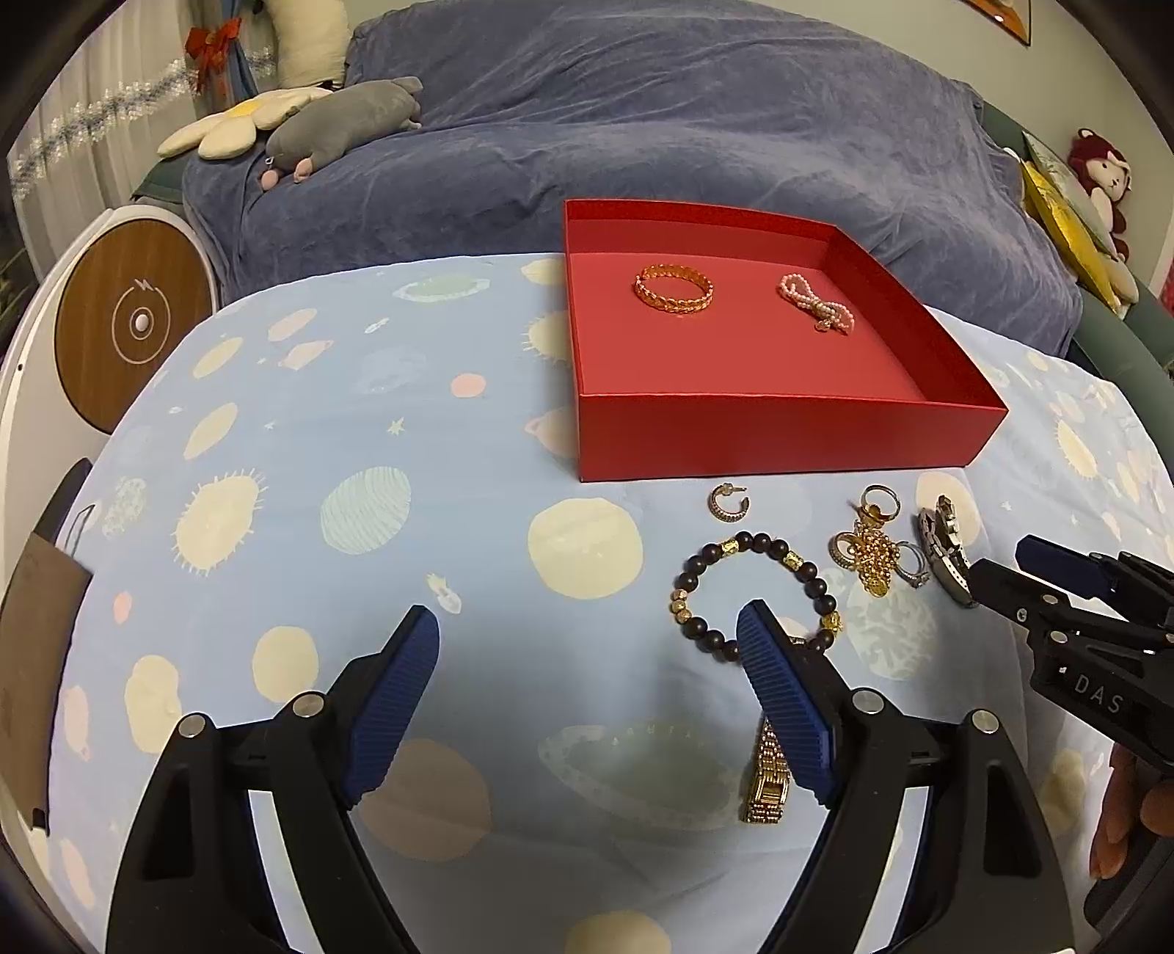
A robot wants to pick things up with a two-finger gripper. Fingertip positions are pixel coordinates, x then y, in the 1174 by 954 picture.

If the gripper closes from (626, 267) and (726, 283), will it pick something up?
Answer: No

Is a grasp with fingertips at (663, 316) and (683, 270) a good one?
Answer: Yes

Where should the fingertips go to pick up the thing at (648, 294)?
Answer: [[621, 283], [725, 299]]

